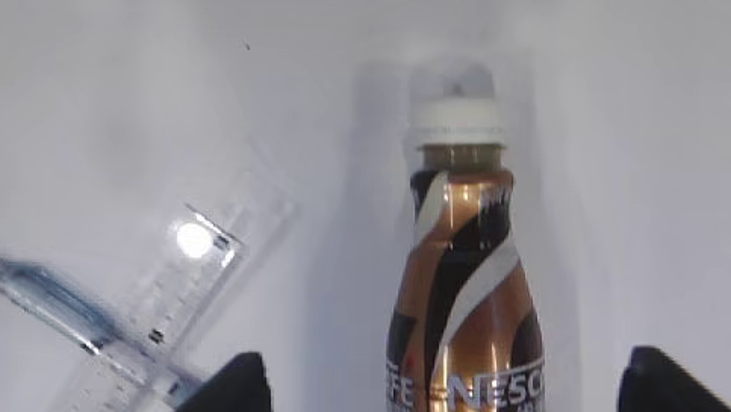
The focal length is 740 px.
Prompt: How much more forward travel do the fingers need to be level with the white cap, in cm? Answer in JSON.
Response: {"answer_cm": 14.6}

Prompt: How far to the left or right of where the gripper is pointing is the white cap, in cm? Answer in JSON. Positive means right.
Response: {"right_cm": 0.8}

